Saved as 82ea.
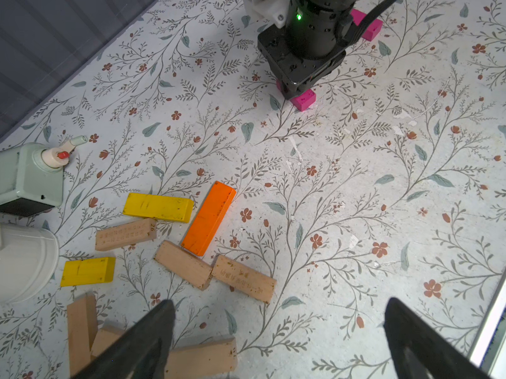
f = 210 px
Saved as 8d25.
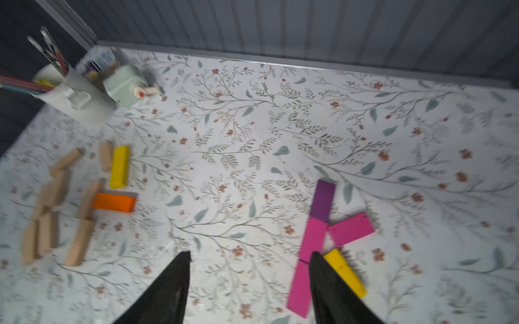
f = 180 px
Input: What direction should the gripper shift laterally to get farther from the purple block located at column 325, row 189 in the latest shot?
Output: left
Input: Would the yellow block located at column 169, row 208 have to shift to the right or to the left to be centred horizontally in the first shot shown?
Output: right
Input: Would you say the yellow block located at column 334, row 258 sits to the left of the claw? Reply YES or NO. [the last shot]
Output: NO
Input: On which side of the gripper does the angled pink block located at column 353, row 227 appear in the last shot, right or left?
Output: right
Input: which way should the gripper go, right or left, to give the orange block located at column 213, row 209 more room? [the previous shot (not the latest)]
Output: right
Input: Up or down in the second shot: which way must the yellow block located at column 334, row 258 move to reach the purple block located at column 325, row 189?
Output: up
